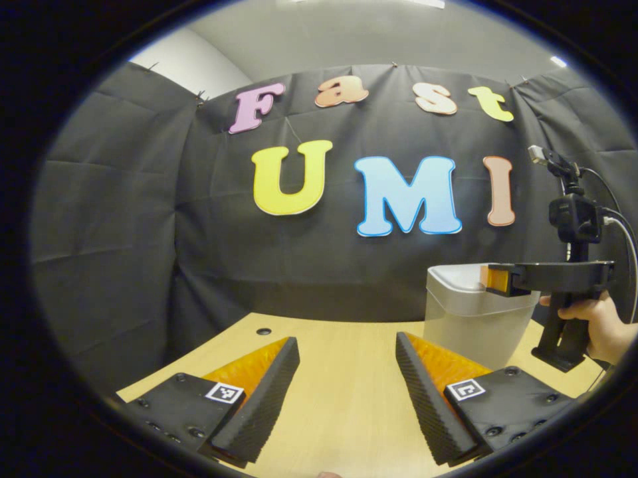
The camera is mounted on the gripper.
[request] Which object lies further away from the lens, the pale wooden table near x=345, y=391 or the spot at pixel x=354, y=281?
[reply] the spot at pixel x=354, y=281
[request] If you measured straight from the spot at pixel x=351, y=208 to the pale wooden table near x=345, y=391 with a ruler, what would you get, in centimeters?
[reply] 67.5 centimeters
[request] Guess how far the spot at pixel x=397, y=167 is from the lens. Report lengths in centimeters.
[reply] 74.4 centimeters
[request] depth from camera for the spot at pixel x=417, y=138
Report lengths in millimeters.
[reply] 726 millimeters
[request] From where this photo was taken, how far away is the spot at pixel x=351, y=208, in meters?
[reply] 0.779 meters
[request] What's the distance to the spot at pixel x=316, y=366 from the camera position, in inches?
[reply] 19.4 inches
